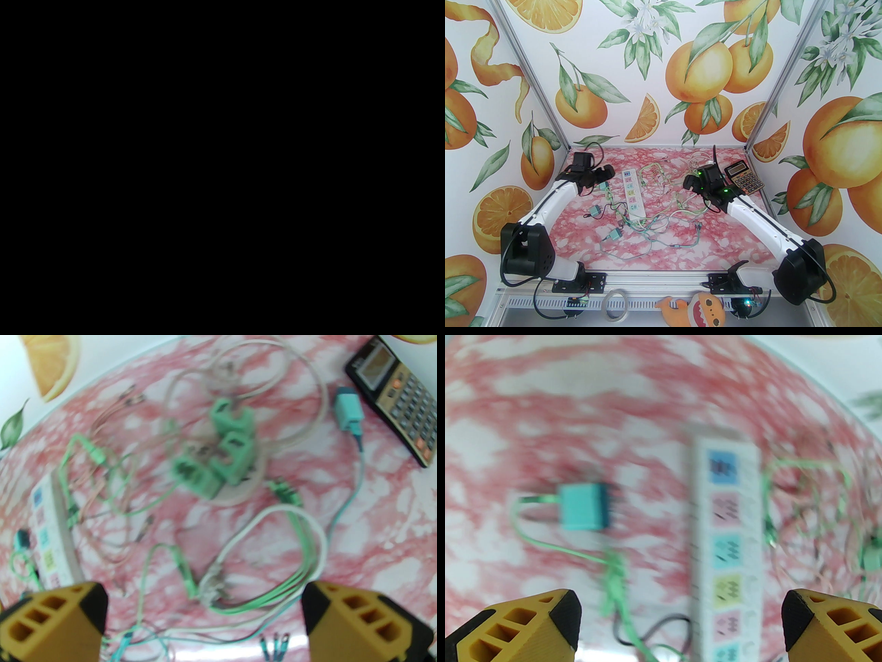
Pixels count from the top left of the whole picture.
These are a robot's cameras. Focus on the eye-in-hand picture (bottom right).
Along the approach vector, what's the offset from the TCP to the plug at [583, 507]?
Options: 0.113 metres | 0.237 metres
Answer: 0.113 metres
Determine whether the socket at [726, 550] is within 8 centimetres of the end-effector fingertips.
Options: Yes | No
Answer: No
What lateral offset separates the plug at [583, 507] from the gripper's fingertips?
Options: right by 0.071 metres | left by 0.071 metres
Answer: left by 0.071 metres
